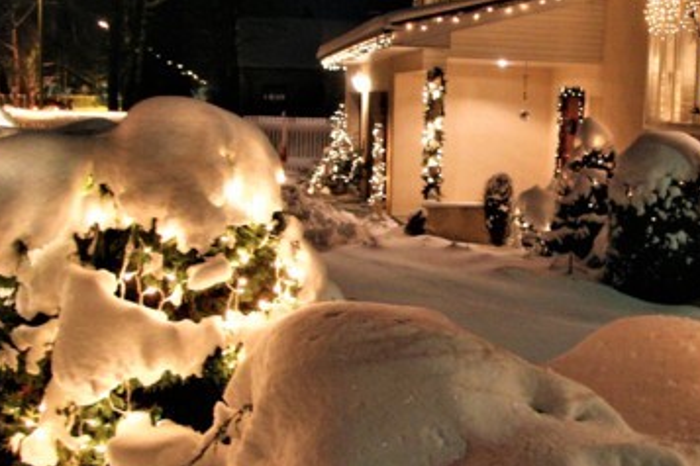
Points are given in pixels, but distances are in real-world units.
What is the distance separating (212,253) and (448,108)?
1111 centimetres

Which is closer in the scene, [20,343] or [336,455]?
[336,455]

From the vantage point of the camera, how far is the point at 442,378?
3506 mm

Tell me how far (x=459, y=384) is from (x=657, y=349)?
4.26ft

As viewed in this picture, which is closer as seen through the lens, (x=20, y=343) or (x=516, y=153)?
(x=20, y=343)

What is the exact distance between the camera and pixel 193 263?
5.15 meters

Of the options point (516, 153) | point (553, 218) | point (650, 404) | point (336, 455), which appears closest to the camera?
point (336, 455)

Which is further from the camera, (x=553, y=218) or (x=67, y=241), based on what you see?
(x=553, y=218)

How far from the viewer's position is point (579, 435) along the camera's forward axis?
3.35m

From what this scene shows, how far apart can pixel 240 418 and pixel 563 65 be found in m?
11.9

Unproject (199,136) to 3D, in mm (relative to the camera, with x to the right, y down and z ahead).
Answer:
(-737, -483, 5132)

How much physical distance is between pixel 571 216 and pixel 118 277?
27.4ft

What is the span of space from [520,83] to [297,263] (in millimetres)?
11535

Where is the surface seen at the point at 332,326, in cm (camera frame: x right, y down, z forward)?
(-6, 35, 386)

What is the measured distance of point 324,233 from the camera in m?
14.1

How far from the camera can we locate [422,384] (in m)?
3.47

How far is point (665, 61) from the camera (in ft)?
42.6

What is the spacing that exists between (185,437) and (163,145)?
1429mm

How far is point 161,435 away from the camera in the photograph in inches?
185

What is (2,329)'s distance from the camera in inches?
199

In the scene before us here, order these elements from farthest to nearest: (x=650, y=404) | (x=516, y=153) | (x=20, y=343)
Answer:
(x=516, y=153)
(x=20, y=343)
(x=650, y=404)

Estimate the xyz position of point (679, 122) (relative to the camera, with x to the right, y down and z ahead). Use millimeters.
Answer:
(4207, -1421, 12471)

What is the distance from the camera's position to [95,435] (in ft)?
16.4
